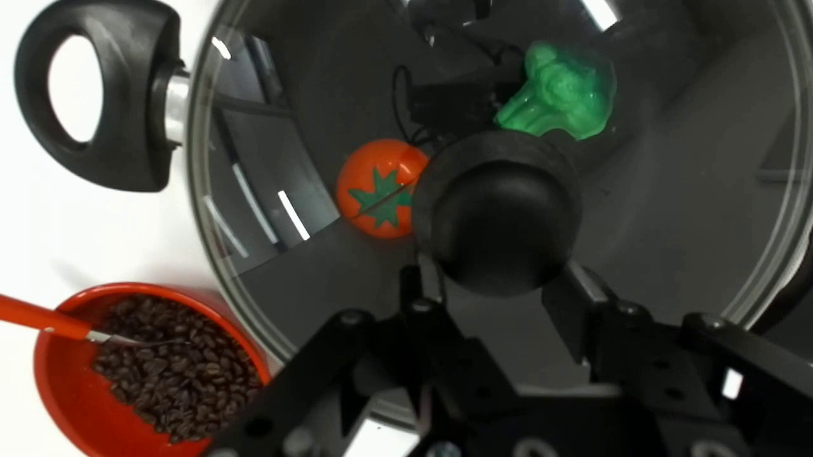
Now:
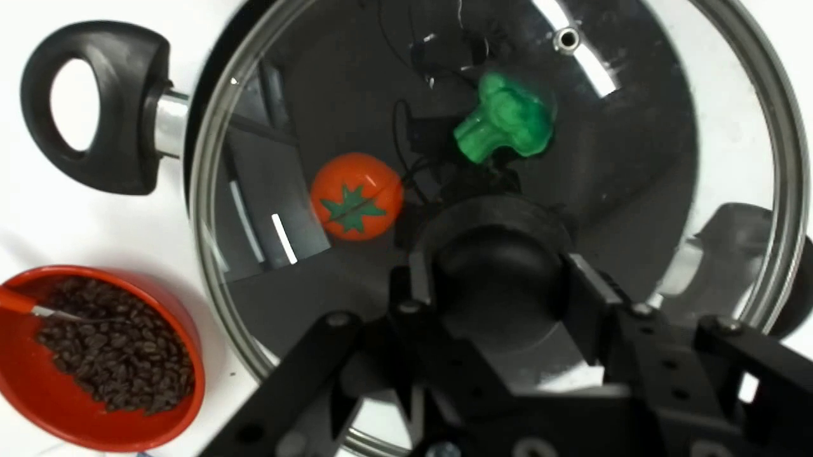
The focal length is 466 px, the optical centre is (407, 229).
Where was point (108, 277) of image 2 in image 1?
[164, 292]
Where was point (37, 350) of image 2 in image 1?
[95, 380]
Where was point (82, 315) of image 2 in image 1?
[139, 338]
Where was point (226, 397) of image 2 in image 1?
hidden
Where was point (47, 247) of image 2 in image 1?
[95, 270]
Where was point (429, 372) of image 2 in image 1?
on the gripper
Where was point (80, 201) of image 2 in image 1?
[129, 215]
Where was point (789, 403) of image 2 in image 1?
on the gripper
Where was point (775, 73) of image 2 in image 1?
out of view
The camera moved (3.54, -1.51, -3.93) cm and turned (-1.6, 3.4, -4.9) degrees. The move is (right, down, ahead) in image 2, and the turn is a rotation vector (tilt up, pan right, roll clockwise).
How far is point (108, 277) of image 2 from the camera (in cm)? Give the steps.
Same point in image 1: (164, 292)
Lens distortion: small
Corrected for the turn = (164, 292) rotated by (1.6, -3.4, 4.9) degrees = (124, 258)
Disparity in y = 258 − 277 = -19 px
Pixels from centre = 258 − 229 = 29 px
Depth = (focal length × move down − pixels from centre × move ahead) / disparity = (466 × (-1.51) − 29 × (-3.93)) / (-19) = (-703.66 − (-113.97)) / (-19) = -589.69 / (-19) = 31.0 cm
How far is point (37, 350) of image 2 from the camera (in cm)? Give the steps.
Same point in image 1: (95, 380)
Lens distortion: small
Corrected for the turn = (95, 380) rotated by (1.6, -3.4, 4.9) degrees = (44, 343)
Disparity in x = 44 − 37 = 7 px, too small to triangulate
Depth by eye ≈ 37.1 cm
